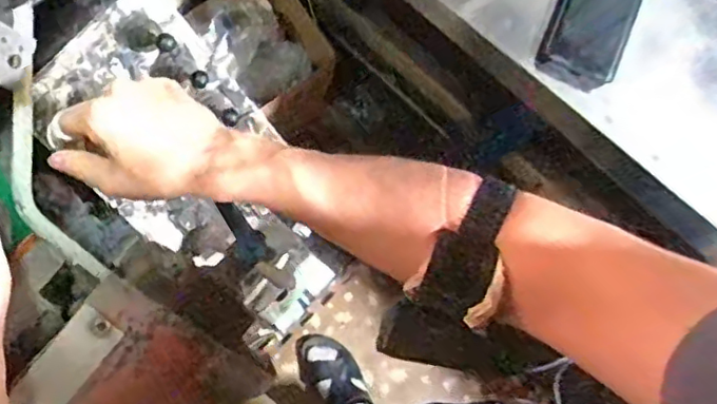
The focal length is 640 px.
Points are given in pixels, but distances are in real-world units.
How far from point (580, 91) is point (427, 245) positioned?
437 mm

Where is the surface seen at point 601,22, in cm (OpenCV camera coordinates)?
(26.4, -20.6, 78.7)

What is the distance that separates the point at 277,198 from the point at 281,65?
2.990ft

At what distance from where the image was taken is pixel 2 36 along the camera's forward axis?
0.445m

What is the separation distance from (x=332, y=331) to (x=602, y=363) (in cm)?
108.5

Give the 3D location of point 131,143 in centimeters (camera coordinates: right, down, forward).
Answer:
(-15.6, -3.9, 41.3)

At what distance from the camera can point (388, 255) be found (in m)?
0.431

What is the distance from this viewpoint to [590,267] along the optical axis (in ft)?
1.288

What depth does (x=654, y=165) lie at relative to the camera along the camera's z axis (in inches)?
30.02

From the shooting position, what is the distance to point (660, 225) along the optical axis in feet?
2.626

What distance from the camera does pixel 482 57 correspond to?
2.594 feet

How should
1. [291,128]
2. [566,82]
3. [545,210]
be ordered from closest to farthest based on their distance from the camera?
[545,210] < [566,82] < [291,128]

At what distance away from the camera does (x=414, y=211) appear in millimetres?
421

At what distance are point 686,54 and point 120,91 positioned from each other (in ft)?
2.152

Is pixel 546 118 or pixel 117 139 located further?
pixel 546 118

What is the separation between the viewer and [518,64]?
2.535 ft

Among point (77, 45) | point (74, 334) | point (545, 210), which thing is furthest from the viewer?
point (77, 45)

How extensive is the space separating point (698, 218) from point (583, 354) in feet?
1.373

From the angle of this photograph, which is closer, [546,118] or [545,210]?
[545,210]

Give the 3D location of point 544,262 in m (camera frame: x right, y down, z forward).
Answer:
(0.102, 0.033, 0.402)

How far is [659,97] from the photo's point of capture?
78.2 centimetres

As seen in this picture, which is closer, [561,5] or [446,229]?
[446,229]

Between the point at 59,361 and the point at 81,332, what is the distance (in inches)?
0.85
